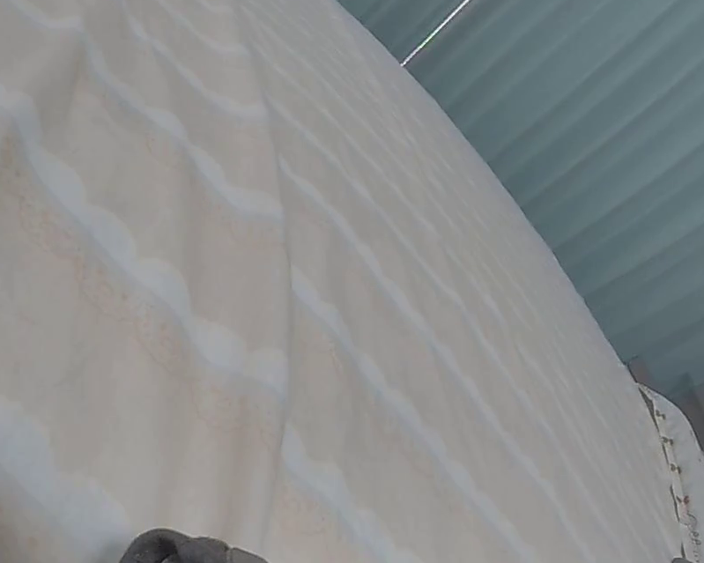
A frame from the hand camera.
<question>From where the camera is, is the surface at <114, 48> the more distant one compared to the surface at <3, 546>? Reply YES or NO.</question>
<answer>YES.</answer>
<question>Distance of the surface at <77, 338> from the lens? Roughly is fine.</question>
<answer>117 mm.</answer>
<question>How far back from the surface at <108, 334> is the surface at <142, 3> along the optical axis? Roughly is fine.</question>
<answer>152 mm.</answer>
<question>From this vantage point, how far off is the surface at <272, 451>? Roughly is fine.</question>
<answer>148 mm.</answer>
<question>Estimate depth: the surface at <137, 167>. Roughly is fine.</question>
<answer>176 mm.</answer>
